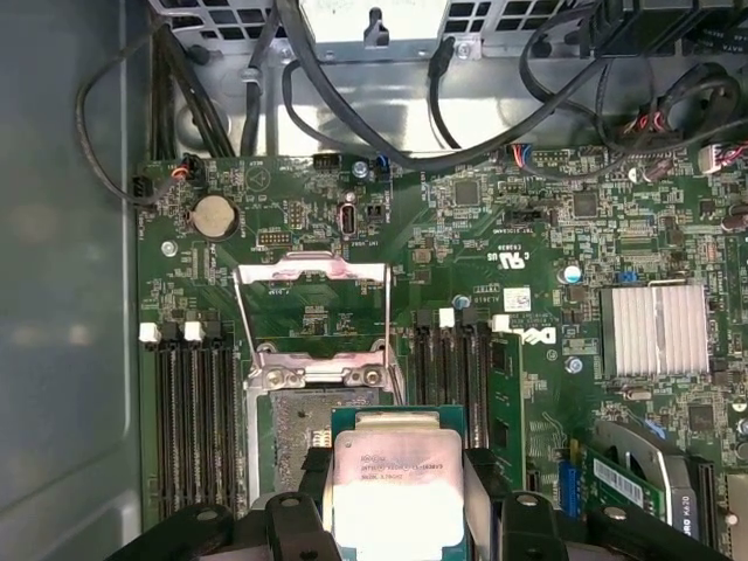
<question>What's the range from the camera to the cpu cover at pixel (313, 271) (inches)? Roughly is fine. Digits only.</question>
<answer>9</answer>
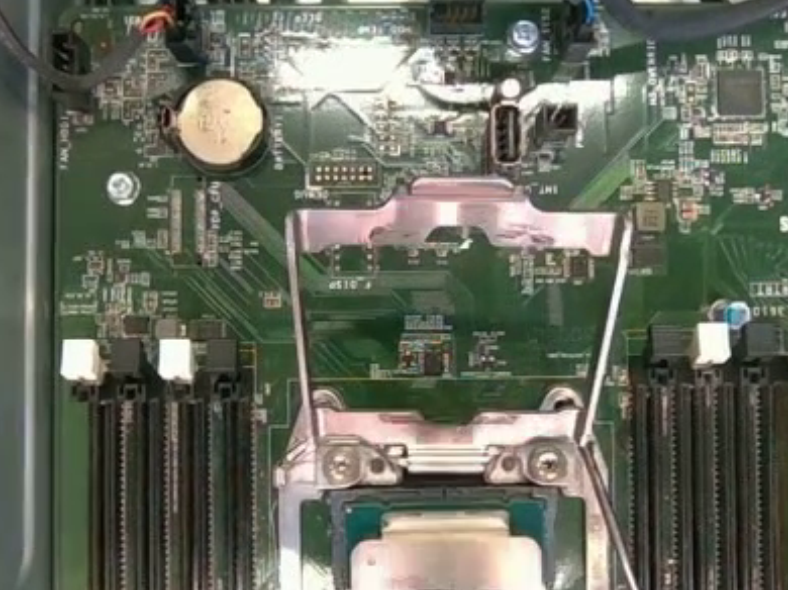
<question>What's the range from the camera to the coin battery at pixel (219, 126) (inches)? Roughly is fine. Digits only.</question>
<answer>7</answer>
